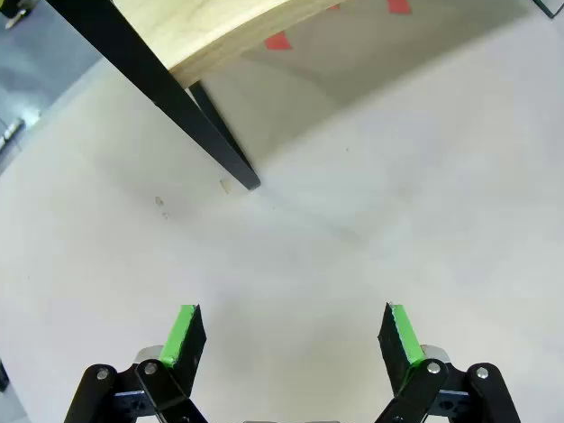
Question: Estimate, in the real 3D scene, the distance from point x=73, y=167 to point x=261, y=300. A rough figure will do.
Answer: 23 centimeters

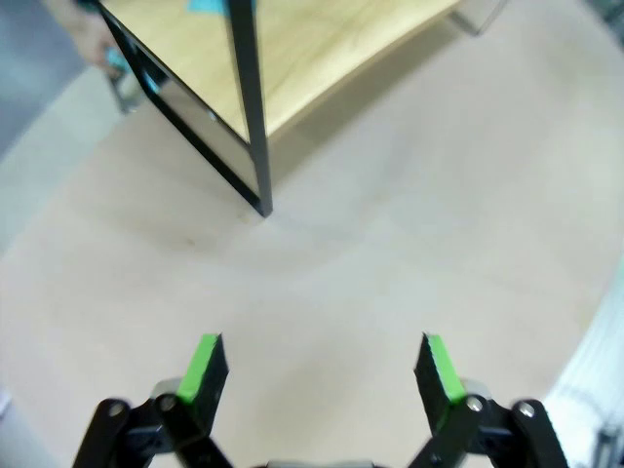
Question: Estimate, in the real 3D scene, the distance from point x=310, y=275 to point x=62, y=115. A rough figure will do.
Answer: 130 centimeters

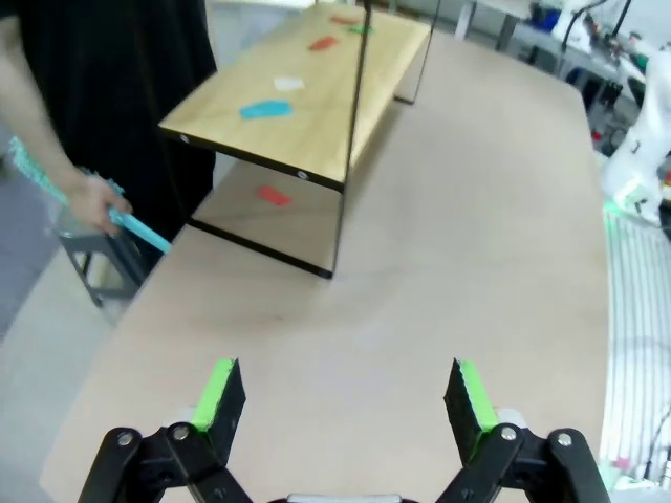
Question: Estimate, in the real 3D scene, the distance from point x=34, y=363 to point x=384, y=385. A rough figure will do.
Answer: 142 centimeters

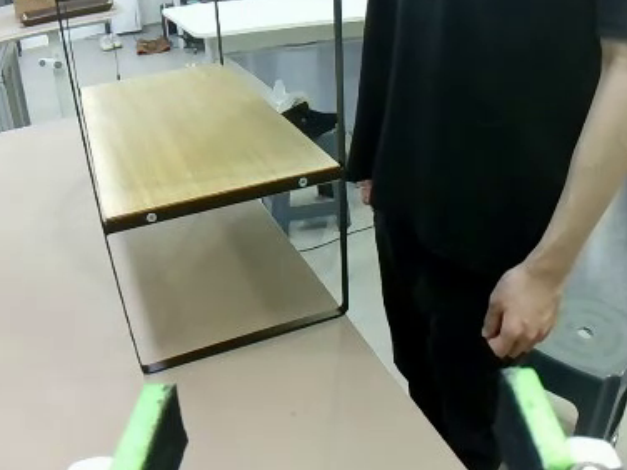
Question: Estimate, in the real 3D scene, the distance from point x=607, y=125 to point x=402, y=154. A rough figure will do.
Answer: 28 centimeters

